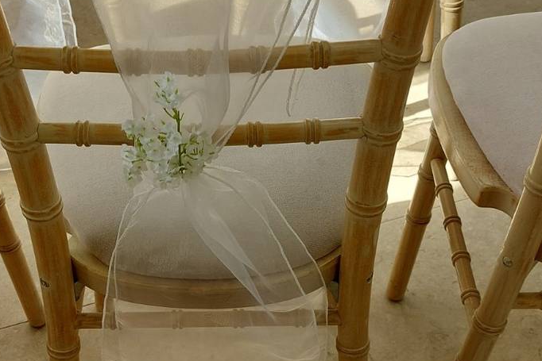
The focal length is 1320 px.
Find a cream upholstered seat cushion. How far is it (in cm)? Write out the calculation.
Location: (272, 165)
Endpoints: (56, 174), (351, 158)
Size in the image = √((351 - 56)² + (174 - 158)²) = 295 px
Actual size ≈ 33.3 cm
Distance from the camera = focal length · actual size / size in the image = 1320 · 33.3 / 295 = 149.0 cm
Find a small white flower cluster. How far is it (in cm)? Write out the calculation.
Location: (165, 142)
Endpoints: (160, 186), (173, 75)
Size in the image = √((173 - 160)² + (186 - 75)²) = 112 px
Actual size ≈ 10.8 cm
Distance from the camera = focal length · actual size / size in the image = 1320 · 10.8 / 112 = 127.3 cm
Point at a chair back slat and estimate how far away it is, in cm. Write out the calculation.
Location: (236, 139)
Endpoints: (38, 134), (362, 132)
Size in the image = √((362 - 38)² + (134 - 132)²) = 324 px
Actual size ≈ 32.9 cm
Distance from the camera = focal length · actual size / size in the image = 1320 · 32.9 / 324 = 134.0 cm
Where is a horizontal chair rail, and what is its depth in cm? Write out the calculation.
Location: (199, 58)
Endpoints: (12, 64), (381, 55)
Size in the image = √((381 - 12)² + (64 - 55)²) = 369 px
Actual size ≈ 35.7 cm
Distance from the camera = focal length · actual size / size in the image = 1320 · 35.7 / 369 = 127.7 cm
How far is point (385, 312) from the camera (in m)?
2.04
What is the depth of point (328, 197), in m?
1.48
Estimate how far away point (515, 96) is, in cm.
158.0
